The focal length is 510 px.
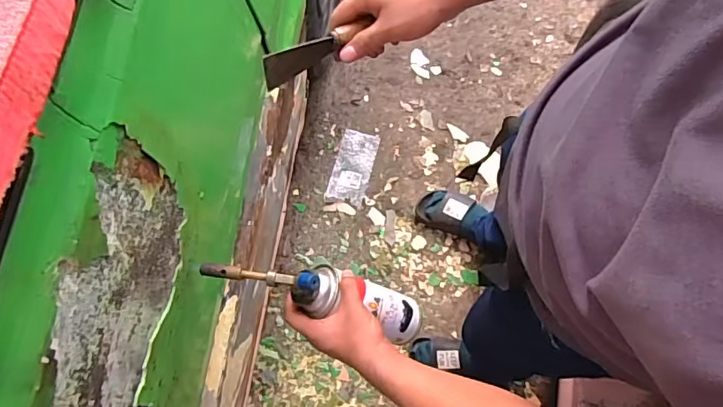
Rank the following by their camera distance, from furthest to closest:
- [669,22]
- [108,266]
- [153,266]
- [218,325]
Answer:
[218,325] → [153,266] → [108,266] → [669,22]

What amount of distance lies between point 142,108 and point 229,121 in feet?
0.761

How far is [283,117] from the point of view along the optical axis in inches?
37.42

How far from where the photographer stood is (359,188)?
136.6 cm

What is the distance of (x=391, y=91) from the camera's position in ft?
4.664

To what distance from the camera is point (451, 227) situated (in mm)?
1302

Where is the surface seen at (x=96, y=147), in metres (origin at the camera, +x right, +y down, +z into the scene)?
(-0.208, -0.044, 0.397)

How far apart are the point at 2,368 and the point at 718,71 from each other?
44.6 centimetres

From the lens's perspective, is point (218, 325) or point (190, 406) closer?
point (218, 325)

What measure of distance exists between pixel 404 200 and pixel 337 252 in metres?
0.228

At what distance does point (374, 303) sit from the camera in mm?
612

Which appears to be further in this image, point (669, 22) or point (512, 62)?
point (512, 62)

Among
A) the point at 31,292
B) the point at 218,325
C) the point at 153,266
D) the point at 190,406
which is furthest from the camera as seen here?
the point at 190,406

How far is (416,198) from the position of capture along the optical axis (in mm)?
1359

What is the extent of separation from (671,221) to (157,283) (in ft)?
1.511

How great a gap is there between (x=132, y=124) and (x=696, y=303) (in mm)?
1237

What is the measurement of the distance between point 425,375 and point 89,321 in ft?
0.996

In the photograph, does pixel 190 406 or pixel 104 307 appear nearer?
pixel 104 307

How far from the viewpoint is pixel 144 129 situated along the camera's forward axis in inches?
49.01

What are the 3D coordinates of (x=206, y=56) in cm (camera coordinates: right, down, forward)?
(-39.8, -37.7, 130.1)

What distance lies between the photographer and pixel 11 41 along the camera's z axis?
301 mm

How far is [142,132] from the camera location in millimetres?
1241

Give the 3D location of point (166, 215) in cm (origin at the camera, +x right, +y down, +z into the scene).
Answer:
(-19.9, 1.2, 51.6)
